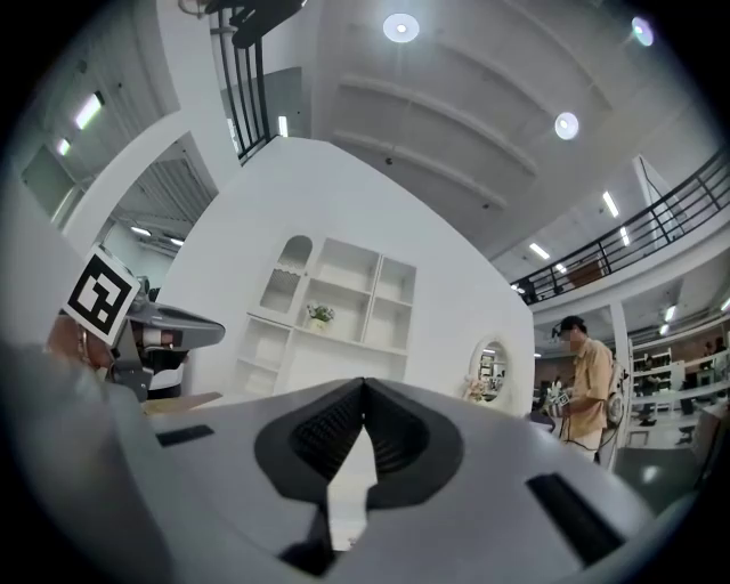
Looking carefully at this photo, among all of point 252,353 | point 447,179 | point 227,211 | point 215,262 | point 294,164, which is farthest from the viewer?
point 447,179

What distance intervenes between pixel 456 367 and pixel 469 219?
5038 millimetres

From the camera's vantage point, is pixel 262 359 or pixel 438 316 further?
pixel 438 316

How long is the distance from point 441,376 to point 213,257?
2.075m

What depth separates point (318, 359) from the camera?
109.5 cm

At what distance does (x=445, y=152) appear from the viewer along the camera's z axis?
3.504 meters

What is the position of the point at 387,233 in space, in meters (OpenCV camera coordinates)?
(0.194, -0.561, 1.535)

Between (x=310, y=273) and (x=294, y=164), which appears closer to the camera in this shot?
(x=310, y=273)

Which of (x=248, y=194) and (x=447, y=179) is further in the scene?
(x=447, y=179)

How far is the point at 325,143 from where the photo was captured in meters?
1.888

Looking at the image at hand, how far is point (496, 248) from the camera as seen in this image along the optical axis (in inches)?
193.52

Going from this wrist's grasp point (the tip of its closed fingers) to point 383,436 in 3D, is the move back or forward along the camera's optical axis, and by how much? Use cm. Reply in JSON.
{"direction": "back", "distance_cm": 2.6}

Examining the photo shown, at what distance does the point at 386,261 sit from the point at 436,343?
2.535 feet

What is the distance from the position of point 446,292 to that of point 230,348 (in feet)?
5.784

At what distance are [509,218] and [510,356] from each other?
5.067 m

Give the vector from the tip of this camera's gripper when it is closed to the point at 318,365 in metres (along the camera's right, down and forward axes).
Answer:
(-0.312, 0.431, 0.976)

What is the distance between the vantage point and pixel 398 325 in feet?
4.032

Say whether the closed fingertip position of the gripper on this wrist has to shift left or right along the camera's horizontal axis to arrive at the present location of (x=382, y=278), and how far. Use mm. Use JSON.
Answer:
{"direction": "right", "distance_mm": 140}

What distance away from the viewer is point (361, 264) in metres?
1.330

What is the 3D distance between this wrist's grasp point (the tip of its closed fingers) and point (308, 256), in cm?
106.8

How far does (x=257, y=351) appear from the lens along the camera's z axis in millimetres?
1012

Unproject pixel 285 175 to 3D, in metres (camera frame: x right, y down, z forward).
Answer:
(-0.864, -1.274, 1.528)

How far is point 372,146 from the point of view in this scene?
3735 millimetres

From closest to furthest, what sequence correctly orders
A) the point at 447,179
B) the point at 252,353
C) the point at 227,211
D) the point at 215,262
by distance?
1. the point at 252,353
2. the point at 215,262
3. the point at 227,211
4. the point at 447,179

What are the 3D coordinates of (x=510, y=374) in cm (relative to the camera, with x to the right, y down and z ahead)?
(143.8, 81.0, 131.9)

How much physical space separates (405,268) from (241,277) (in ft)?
4.022

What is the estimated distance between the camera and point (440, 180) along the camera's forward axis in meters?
4.084
